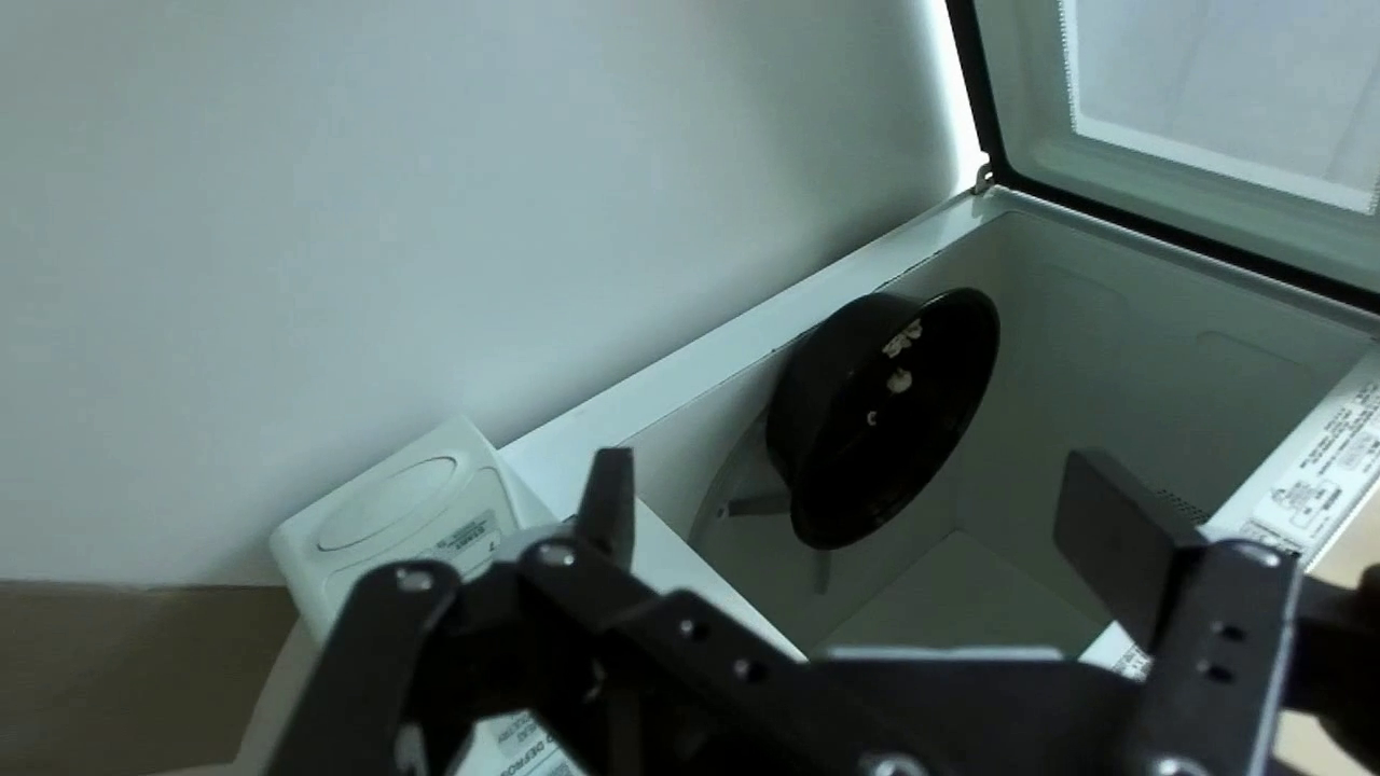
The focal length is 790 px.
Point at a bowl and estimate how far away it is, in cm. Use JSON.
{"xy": [892, 437], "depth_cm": 54.7}
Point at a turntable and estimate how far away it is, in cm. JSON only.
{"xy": [744, 504], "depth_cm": 52.1}
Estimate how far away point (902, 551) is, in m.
0.73
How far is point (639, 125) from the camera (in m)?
0.39
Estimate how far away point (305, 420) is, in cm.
35.6
